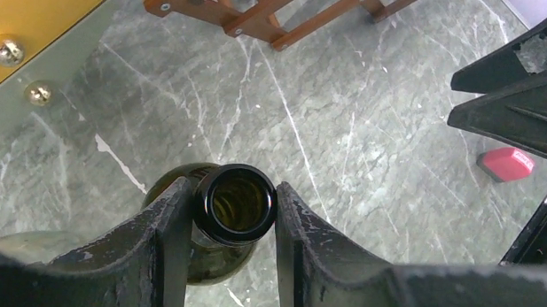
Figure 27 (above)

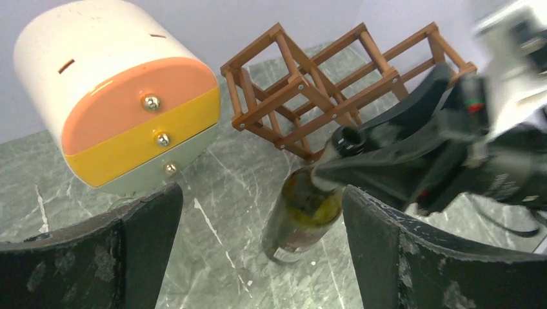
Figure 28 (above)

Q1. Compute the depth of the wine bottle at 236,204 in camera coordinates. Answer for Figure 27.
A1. About 13.9 cm.

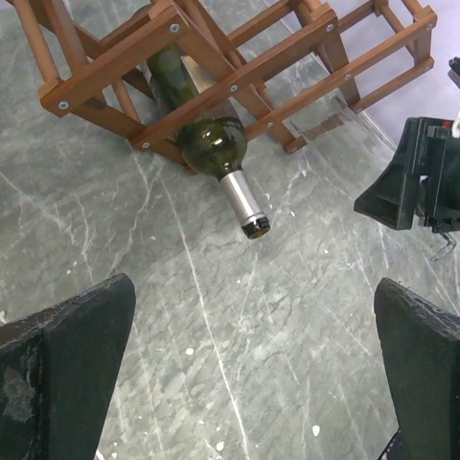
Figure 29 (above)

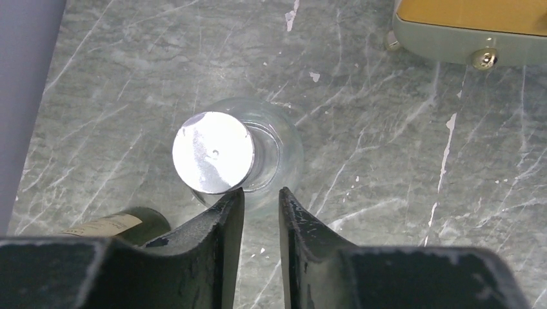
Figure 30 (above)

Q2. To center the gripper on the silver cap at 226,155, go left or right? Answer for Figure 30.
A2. Left.

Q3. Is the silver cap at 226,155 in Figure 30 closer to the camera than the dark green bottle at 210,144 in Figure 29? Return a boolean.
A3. True

